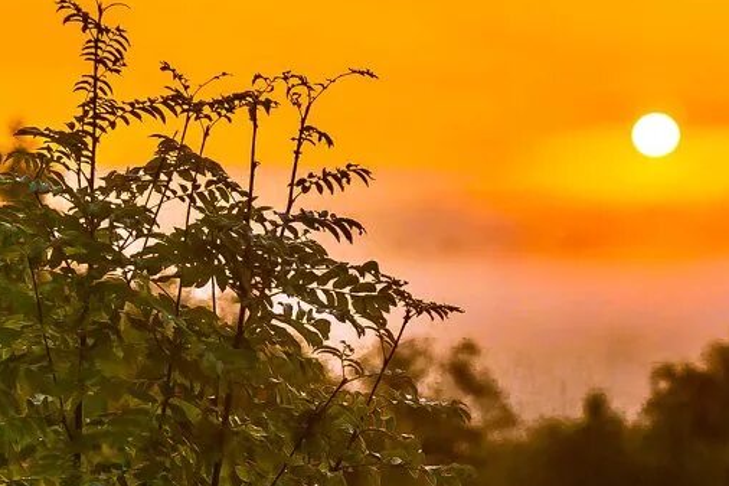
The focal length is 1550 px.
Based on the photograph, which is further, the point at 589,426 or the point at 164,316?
the point at 589,426

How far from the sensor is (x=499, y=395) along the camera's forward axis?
11186 mm

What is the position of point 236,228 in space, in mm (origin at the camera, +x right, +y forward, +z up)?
(-252, 3117, 27)

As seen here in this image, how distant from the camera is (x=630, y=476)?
11783 mm

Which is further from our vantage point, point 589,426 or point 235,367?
point 589,426

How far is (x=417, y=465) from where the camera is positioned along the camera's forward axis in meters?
3.28

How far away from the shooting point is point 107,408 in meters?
3.41

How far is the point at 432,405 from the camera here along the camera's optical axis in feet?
10.6

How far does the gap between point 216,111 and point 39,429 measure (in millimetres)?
776

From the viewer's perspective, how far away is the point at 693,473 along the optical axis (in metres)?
12.1

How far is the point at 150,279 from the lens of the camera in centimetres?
316

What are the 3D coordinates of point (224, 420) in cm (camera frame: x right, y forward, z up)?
(-29, 326, -37)

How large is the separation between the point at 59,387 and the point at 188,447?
1.06 ft

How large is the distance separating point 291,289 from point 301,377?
246mm

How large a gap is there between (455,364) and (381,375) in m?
6.94

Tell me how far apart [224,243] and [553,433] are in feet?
28.1

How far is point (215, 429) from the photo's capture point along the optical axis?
3294mm

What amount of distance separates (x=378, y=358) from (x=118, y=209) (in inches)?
34.6

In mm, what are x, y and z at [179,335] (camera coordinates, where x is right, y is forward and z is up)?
(-372, 3150, -187)

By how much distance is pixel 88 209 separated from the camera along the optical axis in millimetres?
3181
